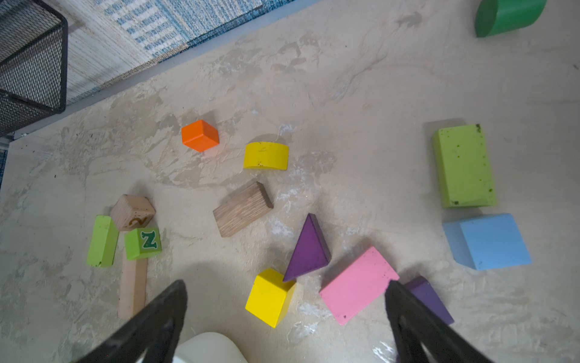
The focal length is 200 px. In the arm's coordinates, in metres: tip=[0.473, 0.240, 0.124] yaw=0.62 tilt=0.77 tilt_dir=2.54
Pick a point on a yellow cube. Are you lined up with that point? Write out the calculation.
Yellow cube: at (270, 296)
Going straight down, the gripper lands at: (318, 271)
Gap right in the picture ≈ -0.041 m
Gap up in the picture ≈ -0.021 m
Picture right, in the arm's axes = (cos(yaw), sin(yaw)) = (cos(0.62), sin(0.62)) = (0.814, 0.581)
Picture up, in the arm's axes = (-sin(yaw), cos(yaw)) = (-0.581, 0.814)
Move = gap right × picture right + gap up × picture up = -0.041 × (0.814, 0.581) + (-0.021) × (-0.581, 0.814) = (-0.021, -0.041) m
Target = tip + move = (0.473, 0.240) + (-0.021, -0.041) = (0.452, 0.199) m
Distance to move = √((-0.021)² + (-0.041)²) = 0.046 m
Lined up (within 0.02 m)? 0.046 ≥ 0.02, so no
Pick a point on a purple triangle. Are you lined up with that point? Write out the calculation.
Purple triangle: at (309, 248)
Going straight down, the gripper lands at: (318, 271)
Gap right in the picture ≈ -0.006 m
Gap up in the picture ≈ 0.017 m
Picture right, in the arm's axes = (cos(yaw), sin(yaw)) = (cos(0.62), sin(0.62)) = (0.814, 0.581)
Picture up, in the arm's axes = (-sin(yaw), cos(yaw)) = (-0.581, 0.814)
Move = gap right × picture right + gap up × picture up = -0.006 × (0.814, 0.581) + 0.017 × (-0.581, 0.814) = (-0.015, 0.010) m
Target = tip + move = (0.473, 0.240) + (-0.015, 0.010) = (0.458, 0.250) m
Distance to move = √((-0.015)² + 0.010²) = 0.018 m
Lined up (within 0.02 m)? 0.018 < 0.02, so yes
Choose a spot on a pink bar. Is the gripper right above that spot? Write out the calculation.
Pink bar: at (357, 284)
Going straight down, the gripper lands at: (318, 271)
Gap right in the picture ≈ 0.030 m
Gap up in the picture ≈ -0.010 m
Picture right, in the arm's axes = (cos(yaw), sin(yaw)) = (cos(0.62), sin(0.62)) = (0.814, 0.581)
Picture up, in the arm's axes = (-sin(yaw), cos(yaw)) = (-0.581, 0.814)
Move = gap right × picture right + gap up × picture up = 0.030 × (0.814, 0.581) + (-0.010) × (-0.581, 0.814) = (0.030, 0.009) m
Target = tip + move = (0.473, 0.240) + (0.030, 0.009) = (0.503, 0.249) m
Distance to move = √(0.030² + 0.009²) = 0.031 m
Lined up (within 0.02 m)? 0.031 ≥ 0.02, so no
